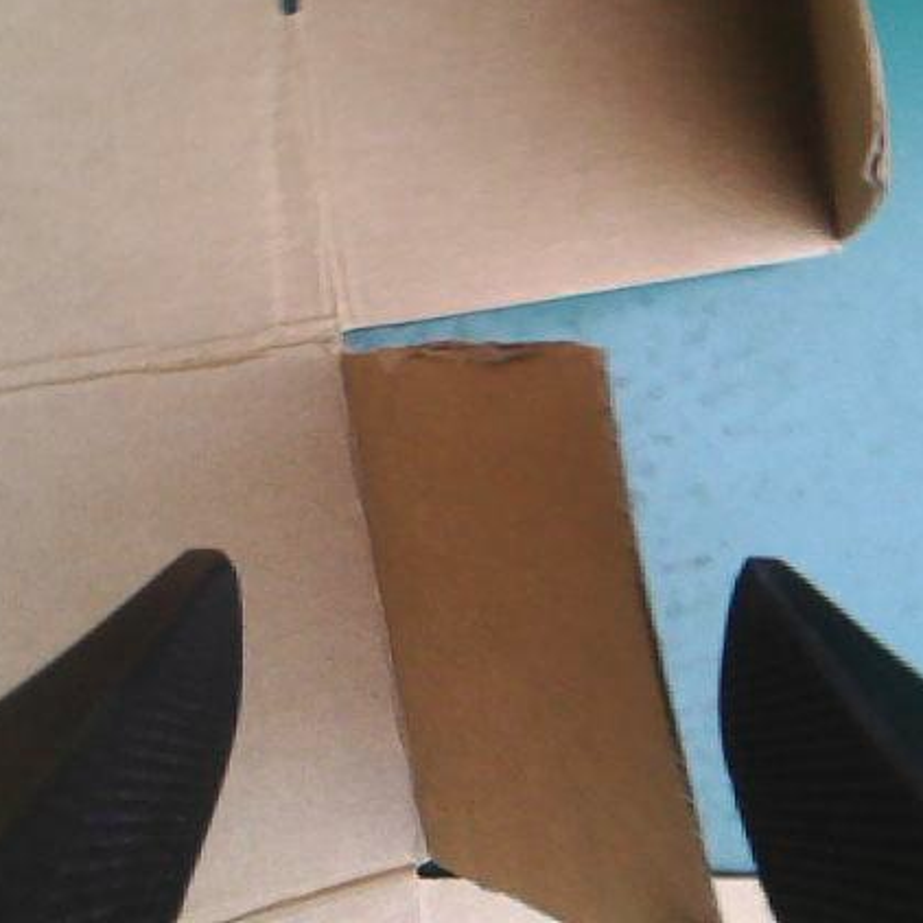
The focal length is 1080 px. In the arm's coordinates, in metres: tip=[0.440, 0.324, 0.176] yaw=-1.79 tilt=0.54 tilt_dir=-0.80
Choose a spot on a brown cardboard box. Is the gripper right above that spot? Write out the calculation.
Brown cardboard box: pixel (97, 195)
Going straight down, the gripper lands at: (330, 548)
Offset right in the picture ≈ -0.044 m
Offset up in the picture ≈ 0.065 m
Picture right, in the arm's axes = (cos(yaw), sin(yaw)) = (cos(-1.79), sin(-1.79)) = (-0.217, -0.976)
Picture up, in the arm's axes = (-sin(yaw), cos(yaw)) = (0.976, -0.217)
Move = offset right × picture right + offset up × picture up = -0.044 × (-0.217, -0.976) + 0.065 × (0.976, -0.217) = (0.073, 0.029) m
Target = tip + move = (0.440, 0.324) + (0.073, 0.029) = (0.513, 0.353) m
Distance to move = √(0.073² + 0.029²) = 0.079 m
Lined up (within 0.02 m)? 0.079 ≥ 0.02, so no
